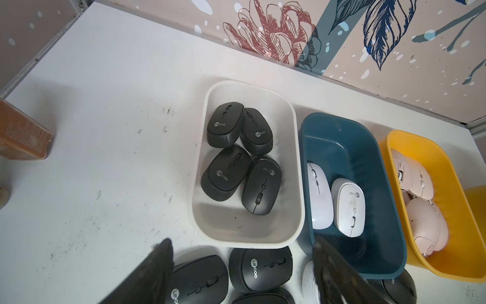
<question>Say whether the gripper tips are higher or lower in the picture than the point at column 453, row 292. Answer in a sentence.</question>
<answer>The gripper tips are higher in the picture.</answer>
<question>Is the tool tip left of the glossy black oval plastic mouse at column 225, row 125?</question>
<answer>Nope</answer>
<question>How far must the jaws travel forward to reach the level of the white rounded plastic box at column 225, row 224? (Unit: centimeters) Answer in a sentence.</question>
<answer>The forward distance from the fingertips along the approach axis to the white rounded plastic box at column 225, row 224 is 12.9 centimeters.</answer>
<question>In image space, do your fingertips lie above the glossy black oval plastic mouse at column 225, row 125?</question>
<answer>Nope.</answer>
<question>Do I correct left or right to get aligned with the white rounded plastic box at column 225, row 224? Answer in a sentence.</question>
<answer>Relative to my fingers, the white rounded plastic box at column 225, row 224 is on my left.</answer>
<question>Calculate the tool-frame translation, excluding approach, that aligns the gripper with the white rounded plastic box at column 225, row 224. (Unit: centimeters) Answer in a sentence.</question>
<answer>To center the white rounded plastic box at column 225, row 224 on the tool axis, the gripper moves 2.6 centimeters left and 13.5 centimeters down.</answer>
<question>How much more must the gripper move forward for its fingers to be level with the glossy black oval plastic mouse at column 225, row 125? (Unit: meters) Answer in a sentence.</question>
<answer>The forward distance from the fingertips along the approach axis to the glossy black oval plastic mouse at column 225, row 125 is 0.216 meters.</answer>
